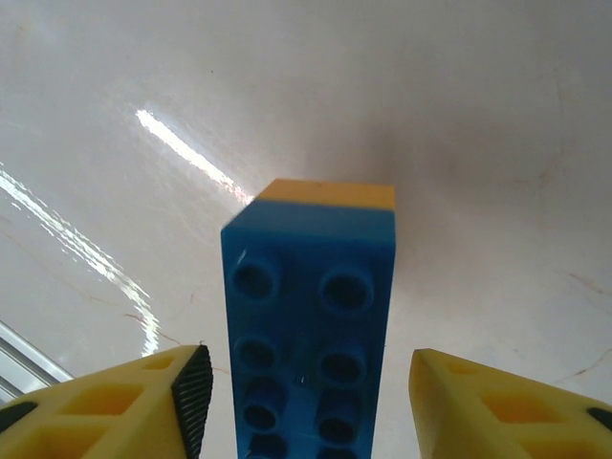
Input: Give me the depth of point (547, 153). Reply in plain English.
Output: I'd say 0.121 m.
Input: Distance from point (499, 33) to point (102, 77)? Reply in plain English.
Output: approx 0.139 m
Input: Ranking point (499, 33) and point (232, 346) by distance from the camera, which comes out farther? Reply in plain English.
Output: I'd go with point (499, 33).
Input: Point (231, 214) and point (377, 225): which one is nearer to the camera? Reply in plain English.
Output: Point (377, 225), it seems.
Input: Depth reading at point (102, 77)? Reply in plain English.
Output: It's 0.142 m away.
